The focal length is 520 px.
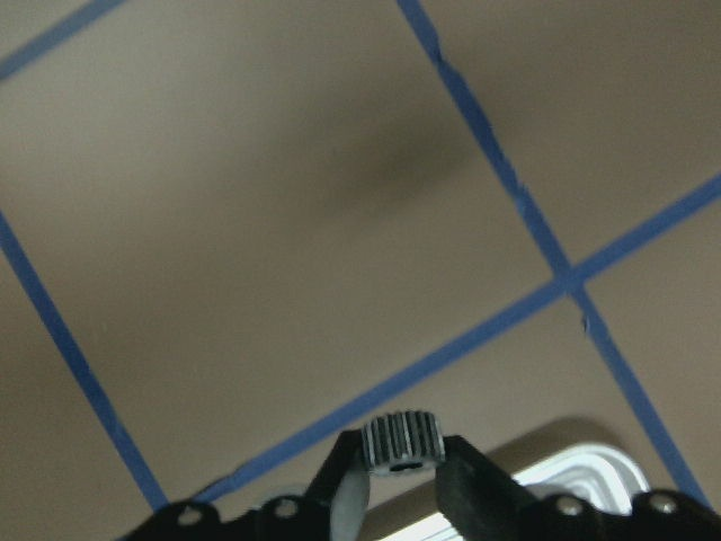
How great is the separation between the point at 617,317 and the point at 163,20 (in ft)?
0.912

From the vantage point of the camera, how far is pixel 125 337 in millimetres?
279

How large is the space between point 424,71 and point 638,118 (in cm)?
10.8

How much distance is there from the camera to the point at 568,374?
26.2 centimetres

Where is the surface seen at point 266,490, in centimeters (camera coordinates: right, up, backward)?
(-5.0, -11.5, -27.5)

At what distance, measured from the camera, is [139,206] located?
277 mm

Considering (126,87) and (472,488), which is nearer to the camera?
(472,488)

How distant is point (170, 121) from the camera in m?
0.275

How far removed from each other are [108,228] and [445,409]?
201mm

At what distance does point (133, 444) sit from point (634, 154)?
0.298m

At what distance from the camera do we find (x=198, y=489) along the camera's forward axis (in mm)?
278

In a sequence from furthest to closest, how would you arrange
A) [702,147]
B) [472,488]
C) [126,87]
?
1. [126,87]
2. [702,147]
3. [472,488]

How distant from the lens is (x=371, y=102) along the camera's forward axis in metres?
0.266

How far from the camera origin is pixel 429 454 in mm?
136

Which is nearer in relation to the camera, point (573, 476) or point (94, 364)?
point (573, 476)

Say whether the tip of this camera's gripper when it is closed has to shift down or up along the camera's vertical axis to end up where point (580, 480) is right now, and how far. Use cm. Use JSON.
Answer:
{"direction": "down", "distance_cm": 4.5}

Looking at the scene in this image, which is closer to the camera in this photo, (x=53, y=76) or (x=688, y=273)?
(x=688, y=273)

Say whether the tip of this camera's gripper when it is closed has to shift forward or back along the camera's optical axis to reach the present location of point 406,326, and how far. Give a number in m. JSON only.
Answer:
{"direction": "forward", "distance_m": 0.107}

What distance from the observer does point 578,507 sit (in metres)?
0.107

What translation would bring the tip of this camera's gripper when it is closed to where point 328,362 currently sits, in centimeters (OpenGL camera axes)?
(-3.0, 1.1, -11.1)

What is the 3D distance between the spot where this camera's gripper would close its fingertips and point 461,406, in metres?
0.113

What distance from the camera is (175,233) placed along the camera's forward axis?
0.906ft

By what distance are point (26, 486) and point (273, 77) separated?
0.845ft

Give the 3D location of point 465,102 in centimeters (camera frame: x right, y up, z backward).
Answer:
(5.2, 8.5, -26.2)

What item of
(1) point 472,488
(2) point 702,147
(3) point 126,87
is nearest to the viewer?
(1) point 472,488

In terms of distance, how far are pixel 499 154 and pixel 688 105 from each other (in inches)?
3.68

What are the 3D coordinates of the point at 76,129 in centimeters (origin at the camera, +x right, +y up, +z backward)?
(-15.3, 7.6, -27.9)
